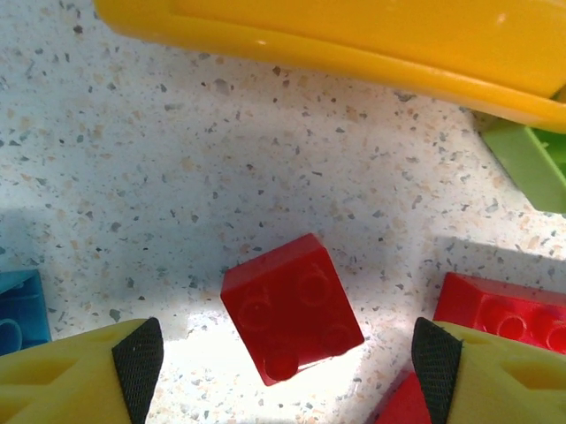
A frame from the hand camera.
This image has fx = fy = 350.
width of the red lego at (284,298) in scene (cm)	3.1
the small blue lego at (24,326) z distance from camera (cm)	10.4
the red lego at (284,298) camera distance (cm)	9.3
